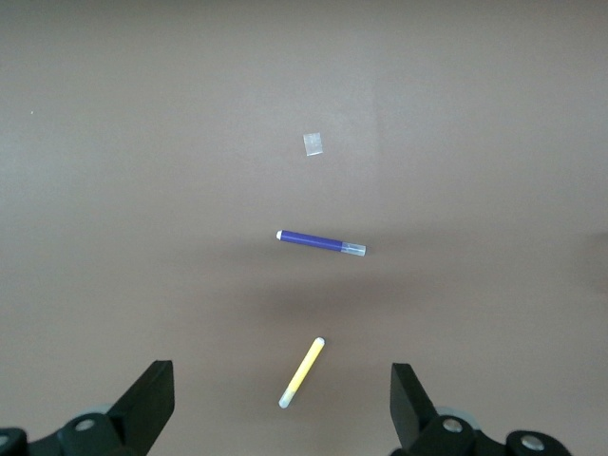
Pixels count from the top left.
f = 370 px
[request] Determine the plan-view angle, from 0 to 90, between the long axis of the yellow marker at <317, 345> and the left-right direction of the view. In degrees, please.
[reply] 62
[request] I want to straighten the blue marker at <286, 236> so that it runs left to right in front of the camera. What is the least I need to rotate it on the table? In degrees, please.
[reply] 11
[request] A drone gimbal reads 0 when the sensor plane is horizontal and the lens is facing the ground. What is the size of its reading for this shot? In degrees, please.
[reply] 10
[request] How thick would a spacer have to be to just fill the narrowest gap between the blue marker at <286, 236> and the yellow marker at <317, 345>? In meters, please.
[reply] 0.137
